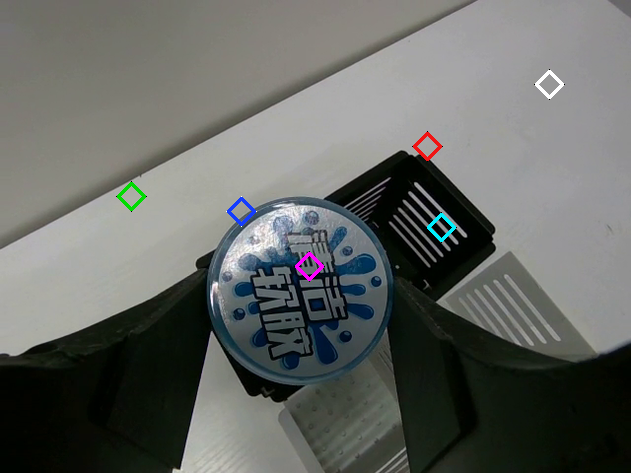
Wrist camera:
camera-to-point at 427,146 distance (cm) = 39.1
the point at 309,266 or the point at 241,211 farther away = point at 241,211
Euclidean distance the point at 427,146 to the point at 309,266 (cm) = 30.7
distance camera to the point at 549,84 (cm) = 44.4
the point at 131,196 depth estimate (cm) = 33.4
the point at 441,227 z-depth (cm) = 27.9
